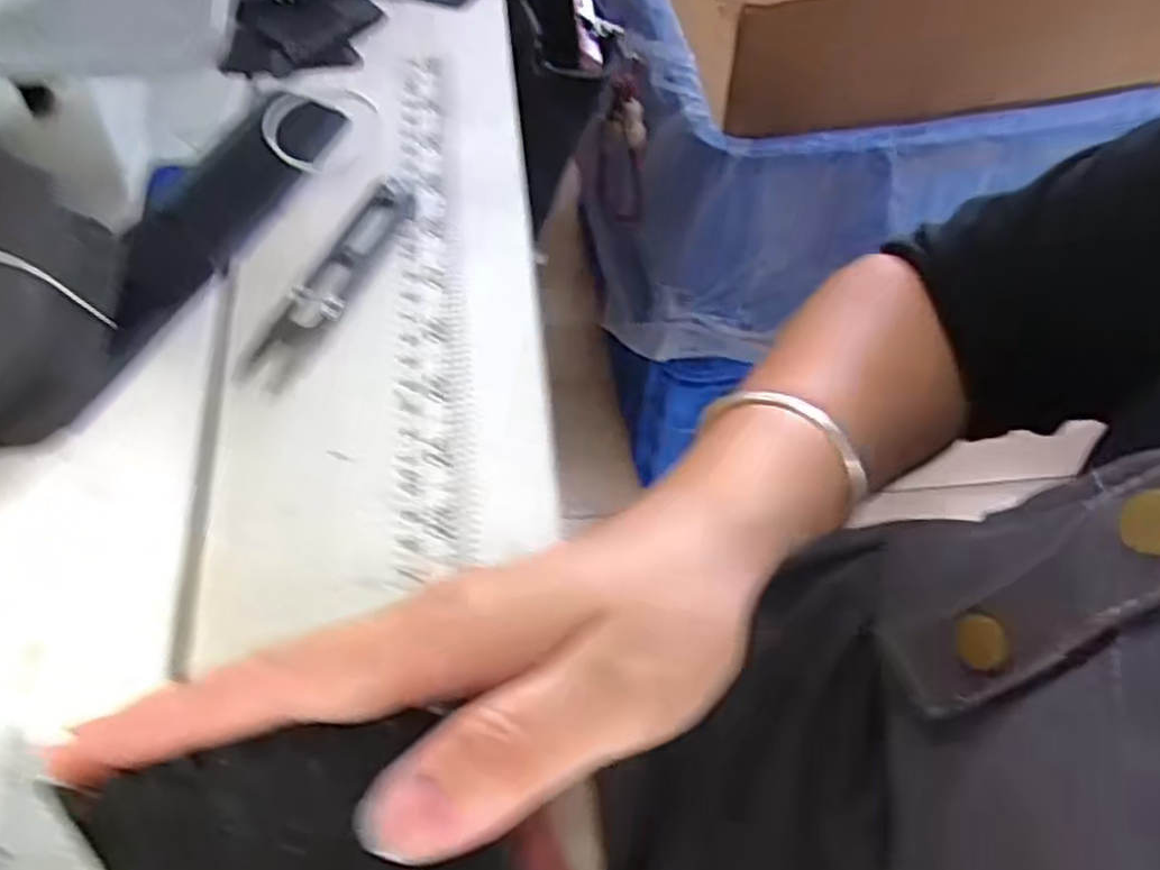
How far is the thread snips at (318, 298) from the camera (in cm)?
31.5
